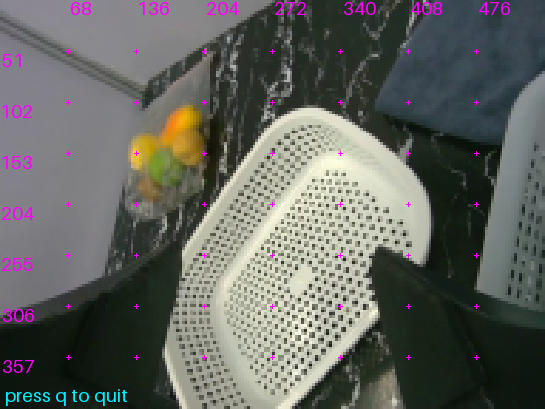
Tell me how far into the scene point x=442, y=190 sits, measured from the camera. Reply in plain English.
From where the picture was taken, point x=442, y=190 is about 0.331 m away.

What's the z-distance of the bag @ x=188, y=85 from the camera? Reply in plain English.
The estimated depth of the bag @ x=188, y=85 from the camera is 0.738 m.

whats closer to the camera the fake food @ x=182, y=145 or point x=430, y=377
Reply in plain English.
Of point x=430, y=377 and the fake food @ x=182, y=145, the one nearer the lens is point x=430, y=377.

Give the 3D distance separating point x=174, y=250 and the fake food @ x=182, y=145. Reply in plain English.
Straight-line distance, point x=174, y=250 to the fake food @ x=182, y=145: 0.488 m.

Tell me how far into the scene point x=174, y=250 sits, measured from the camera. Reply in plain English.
Measured from the camera, point x=174, y=250 is 0.142 m away.

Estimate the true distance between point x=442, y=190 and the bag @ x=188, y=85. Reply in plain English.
As the crow flies, point x=442, y=190 to the bag @ x=188, y=85 is 0.599 m.

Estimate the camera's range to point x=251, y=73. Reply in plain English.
The range from the camera to point x=251, y=73 is 0.599 m.

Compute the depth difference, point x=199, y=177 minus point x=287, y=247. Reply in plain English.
The range offset of point x=199, y=177 beyond point x=287, y=247 is 0.179 m.

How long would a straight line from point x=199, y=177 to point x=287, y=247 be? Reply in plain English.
The distance from point x=199, y=177 to point x=287, y=247 is 0.263 m.

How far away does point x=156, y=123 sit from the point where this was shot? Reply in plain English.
As far as I can tell, point x=156, y=123 is 0.791 m from the camera.

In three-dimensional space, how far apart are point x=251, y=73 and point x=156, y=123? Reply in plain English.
As the crow flies, point x=251, y=73 to point x=156, y=123 is 0.311 m.

